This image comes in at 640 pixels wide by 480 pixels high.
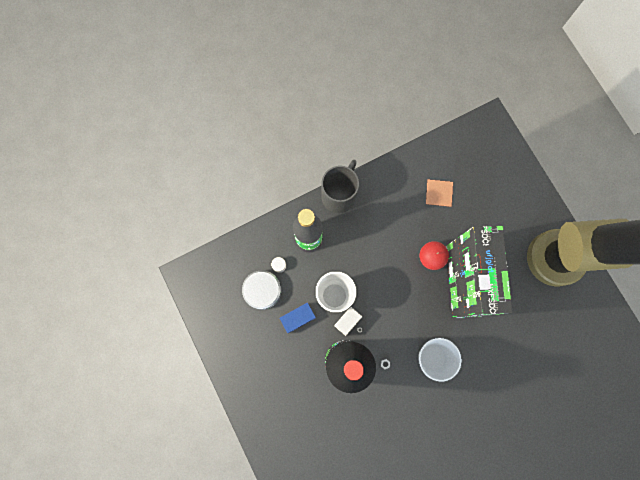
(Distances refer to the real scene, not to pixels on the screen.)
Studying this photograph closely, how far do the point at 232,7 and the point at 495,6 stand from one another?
1.034 metres

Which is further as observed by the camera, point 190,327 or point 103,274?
point 103,274

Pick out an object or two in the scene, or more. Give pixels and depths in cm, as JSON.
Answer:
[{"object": "block", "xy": [297, 318], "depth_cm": 110.2}]

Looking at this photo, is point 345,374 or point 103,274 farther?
point 103,274

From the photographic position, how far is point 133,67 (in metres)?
1.946

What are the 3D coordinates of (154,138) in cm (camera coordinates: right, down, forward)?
(-61.9, -38.0, 189.3)

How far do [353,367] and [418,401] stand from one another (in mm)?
361

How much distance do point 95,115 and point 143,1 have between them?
50.3 centimetres

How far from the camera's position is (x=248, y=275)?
112.0cm

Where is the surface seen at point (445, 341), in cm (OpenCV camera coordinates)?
(26.1, 21.1, 105.4)

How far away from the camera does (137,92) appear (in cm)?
192.7

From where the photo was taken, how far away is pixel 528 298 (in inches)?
44.88

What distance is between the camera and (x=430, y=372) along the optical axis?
1.087m

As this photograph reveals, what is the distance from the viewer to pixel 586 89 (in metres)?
1.923

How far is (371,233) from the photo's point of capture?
1.169m

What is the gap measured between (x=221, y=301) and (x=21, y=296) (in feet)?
3.461

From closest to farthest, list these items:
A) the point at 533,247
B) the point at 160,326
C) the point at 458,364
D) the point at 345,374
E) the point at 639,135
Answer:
the point at 345,374, the point at 458,364, the point at 533,247, the point at 160,326, the point at 639,135

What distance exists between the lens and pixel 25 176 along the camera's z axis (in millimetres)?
1868
